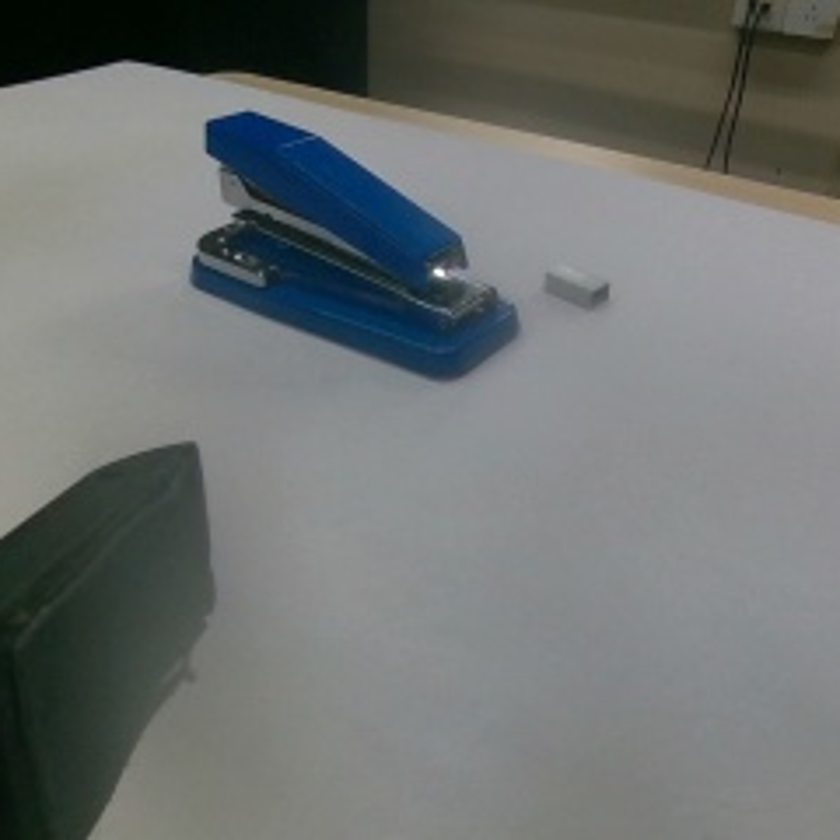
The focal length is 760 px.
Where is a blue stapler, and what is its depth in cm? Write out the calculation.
Location: (330, 257)
Edges: (322, 333), (380, 178)
Apparent size = sqrt((380 - 322)**2 + (333 - 178)**2) = 165 px
Real size ~ 5.9 cm
Distance = focal length * real size / apparent size = 760 * 5.9 / 165 = 27.2 cm
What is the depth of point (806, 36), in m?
1.298
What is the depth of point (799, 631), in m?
0.178
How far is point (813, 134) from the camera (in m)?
1.374
